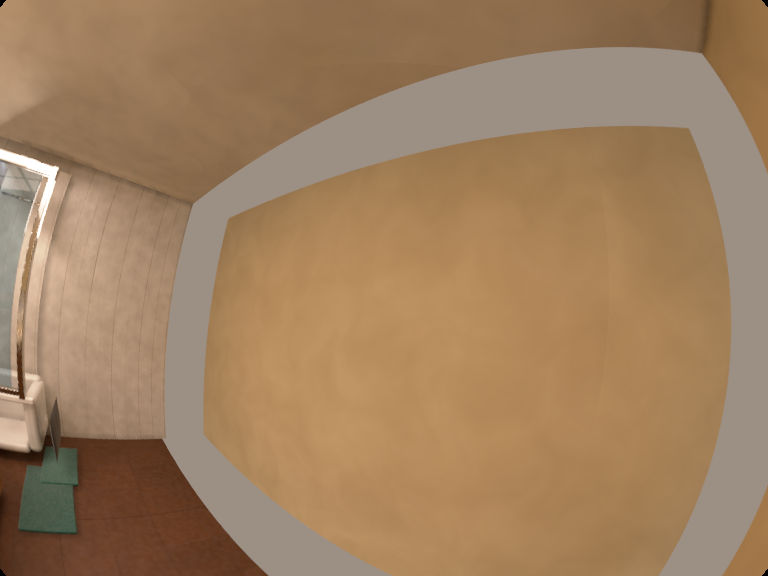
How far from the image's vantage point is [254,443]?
1989mm

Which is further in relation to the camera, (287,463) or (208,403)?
(208,403)

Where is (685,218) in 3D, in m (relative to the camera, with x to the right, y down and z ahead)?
(1.302, -0.300, 0.715)

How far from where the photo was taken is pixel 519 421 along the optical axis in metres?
1.022

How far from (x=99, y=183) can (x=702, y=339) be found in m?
4.297

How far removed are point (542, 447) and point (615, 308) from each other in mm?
642

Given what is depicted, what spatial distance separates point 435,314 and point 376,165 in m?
1.054

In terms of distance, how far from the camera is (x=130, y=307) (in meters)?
2.015

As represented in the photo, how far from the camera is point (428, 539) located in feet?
3.548

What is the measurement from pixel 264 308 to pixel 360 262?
3.303 feet

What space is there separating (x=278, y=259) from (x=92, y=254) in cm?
193.8

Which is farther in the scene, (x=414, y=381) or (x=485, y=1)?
(x=414, y=381)

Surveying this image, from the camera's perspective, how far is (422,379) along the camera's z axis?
131.4 cm

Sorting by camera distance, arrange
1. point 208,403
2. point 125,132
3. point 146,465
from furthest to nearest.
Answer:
1. point 208,403
2. point 146,465
3. point 125,132

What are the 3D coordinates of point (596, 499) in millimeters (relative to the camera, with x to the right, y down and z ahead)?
(891, 887, 728)

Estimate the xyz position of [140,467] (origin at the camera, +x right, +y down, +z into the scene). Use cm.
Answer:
(-211.8, 156.2, 149.0)

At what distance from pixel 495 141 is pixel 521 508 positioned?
180.3cm

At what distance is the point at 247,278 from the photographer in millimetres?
2412

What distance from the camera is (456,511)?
105.6 cm

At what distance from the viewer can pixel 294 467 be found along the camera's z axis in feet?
5.533

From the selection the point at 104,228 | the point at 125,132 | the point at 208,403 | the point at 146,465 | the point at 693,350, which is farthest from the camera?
the point at 208,403

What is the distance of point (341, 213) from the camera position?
184.4cm

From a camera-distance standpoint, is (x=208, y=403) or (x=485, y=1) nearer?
(x=485, y=1)
